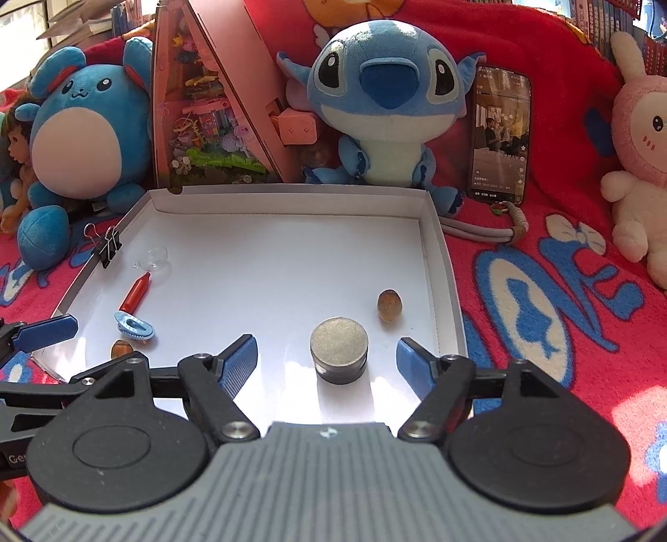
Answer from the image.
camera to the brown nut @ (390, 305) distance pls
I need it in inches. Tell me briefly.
The distance between the lens and the brown nut @ (390, 305) is 8.1 inches.
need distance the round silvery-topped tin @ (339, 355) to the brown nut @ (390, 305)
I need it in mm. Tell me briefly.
The straight-line distance between the round silvery-topped tin @ (339, 355) and the brown nut @ (390, 305) is 58 millimeters.
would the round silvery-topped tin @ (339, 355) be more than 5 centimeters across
no
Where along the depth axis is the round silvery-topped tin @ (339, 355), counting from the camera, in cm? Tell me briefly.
The round silvery-topped tin @ (339, 355) appears at a camera distance of 16.5 centimeters.
